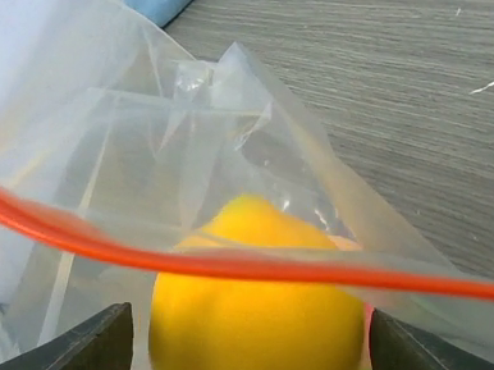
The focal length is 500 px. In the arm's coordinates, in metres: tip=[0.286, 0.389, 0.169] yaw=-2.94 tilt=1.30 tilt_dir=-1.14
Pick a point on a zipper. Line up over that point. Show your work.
Zipper: pixel (277, 270)
Where the gripper would land: (249, 316)
Offset right in the picture ≈ 0.021 m
Offset up in the picture ≈ 0.007 m
Picture right, in the arm's axes = (cos(yaw), sin(yaw)) = (cos(-2.94), sin(-2.94)) = (-0.980, -0.200)
Picture up, in the arm's axes = (-sin(yaw), cos(yaw)) = (0.200, -0.980)
Move = offset right × picture right + offset up × picture up = 0.021 × (-0.980, -0.200) + 0.007 × (0.200, -0.980) = (-0.019, -0.011) m
New position = tip + move = (0.286, 0.389) + (-0.019, -0.011) = (0.267, 0.378) m
Length of the move = √((-0.019)² + (-0.011)²) = 0.022 m
Already lined up (within 0.02 m)? 0.022 ≥ 0.02, so no
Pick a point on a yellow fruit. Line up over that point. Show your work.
Yellow fruit: pixel (257, 353)
Where the gripper would land: (249, 316)
Offset right in the picture ≈ 0.013 m
Offset up in the picture ≈ -0.013 m
Picture right, in the arm's axes = (cos(yaw), sin(yaw)) = (cos(-2.94), sin(-2.94)) = (-0.980, -0.200)
Picture up, in the arm's axes = (-sin(yaw), cos(yaw)) = (0.200, -0.980)
Move = offset right × picture right + offset up × picture up = 0.013 × (-0.980, -0.200) + (-0.013) × (0.200, -0.980) = (-0.015, 0.010) m
New position = tip + move = (0.286, 0.389) + (-0.015, 0.010) = (0.271, 0.399) m
Length of the move = √((-0.015)² + 0.010²) = 0.018 m
Already lined up (within 0.02 m)? 0.018 < 0.02, so yes
